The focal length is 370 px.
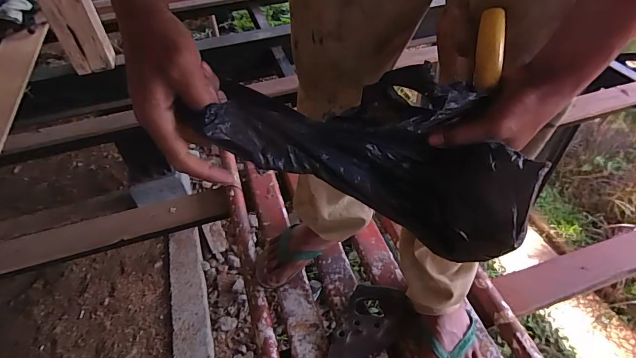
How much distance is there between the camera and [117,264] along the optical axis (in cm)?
205.2

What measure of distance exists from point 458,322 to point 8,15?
102.17 inches

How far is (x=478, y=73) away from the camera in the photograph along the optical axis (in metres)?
0.390

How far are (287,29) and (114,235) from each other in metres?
1.418

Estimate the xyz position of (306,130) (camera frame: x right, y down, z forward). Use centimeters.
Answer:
(-1.2, -5.0, 38.5)

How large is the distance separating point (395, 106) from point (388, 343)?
0.517 meters

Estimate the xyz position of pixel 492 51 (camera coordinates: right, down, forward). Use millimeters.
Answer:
(180, -132, 386)

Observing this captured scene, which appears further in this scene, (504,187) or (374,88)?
(374,88)

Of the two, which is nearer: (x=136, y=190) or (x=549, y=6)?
(x=549, y=6)

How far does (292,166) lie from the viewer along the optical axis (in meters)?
0.383

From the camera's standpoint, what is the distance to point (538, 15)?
0.392 m

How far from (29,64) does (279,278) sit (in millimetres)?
1836

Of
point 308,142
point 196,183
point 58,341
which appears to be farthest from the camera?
point 196,183

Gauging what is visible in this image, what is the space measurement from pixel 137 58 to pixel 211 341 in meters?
1.696

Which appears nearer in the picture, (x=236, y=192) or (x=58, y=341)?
(x=236, y=192)

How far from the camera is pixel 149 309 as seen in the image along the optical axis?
1.873 metres

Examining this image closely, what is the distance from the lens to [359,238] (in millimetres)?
885

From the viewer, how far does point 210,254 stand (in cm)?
210.1

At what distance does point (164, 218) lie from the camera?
3.362 ft

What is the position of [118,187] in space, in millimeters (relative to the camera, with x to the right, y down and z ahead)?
(-1402, 62, 2587)

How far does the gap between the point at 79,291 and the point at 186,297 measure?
59.5 centimetres

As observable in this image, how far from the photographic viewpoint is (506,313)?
74.9 centimetres

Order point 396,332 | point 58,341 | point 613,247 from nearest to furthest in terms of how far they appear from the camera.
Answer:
point 396,332, point 613,247, point 58,341
